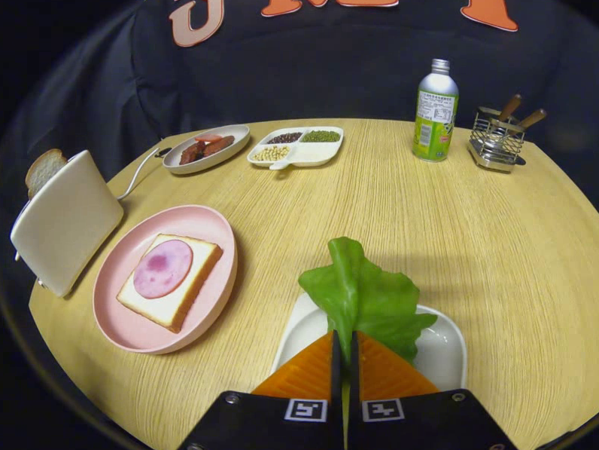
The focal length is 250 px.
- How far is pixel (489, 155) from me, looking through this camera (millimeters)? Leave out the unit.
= 300
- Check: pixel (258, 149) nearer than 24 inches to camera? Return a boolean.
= true
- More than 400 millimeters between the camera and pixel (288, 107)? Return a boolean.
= true
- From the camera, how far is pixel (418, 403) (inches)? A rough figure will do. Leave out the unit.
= 2
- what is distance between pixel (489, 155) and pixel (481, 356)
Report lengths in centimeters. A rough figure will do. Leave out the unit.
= 35
